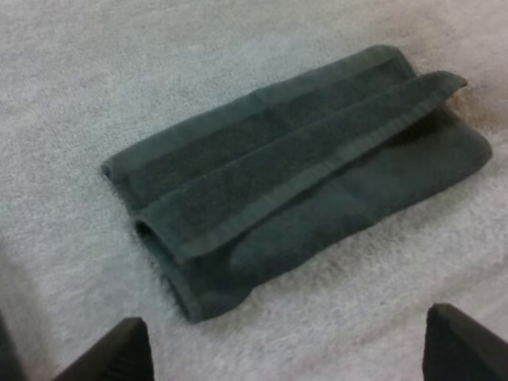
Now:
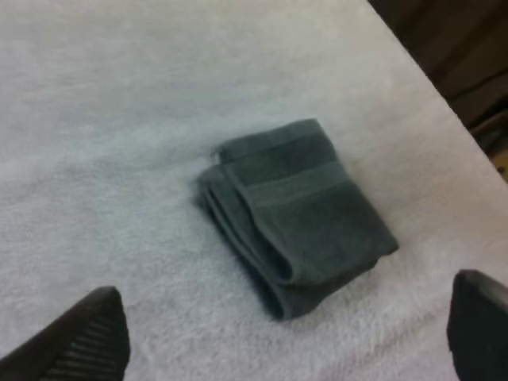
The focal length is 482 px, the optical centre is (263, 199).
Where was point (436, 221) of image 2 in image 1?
out of view
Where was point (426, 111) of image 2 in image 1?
out of view
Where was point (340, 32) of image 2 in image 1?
out of view
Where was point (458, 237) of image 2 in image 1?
out of view
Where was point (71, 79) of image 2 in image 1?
out of view
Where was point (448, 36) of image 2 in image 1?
out of view
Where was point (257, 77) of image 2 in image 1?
out of view
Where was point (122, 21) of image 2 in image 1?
out of view
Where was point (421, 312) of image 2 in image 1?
out of view
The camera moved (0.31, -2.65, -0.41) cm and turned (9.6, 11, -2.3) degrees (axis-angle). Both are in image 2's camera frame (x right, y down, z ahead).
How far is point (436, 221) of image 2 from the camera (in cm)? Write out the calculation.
Match in image 1: out of view, so can't triangulate
Depth by eye ≈ 51.0 cm
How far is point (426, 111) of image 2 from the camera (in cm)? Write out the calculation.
Match in image 1: out of view, so can't triangulate
Depth by eye ≈ 60.2 cm
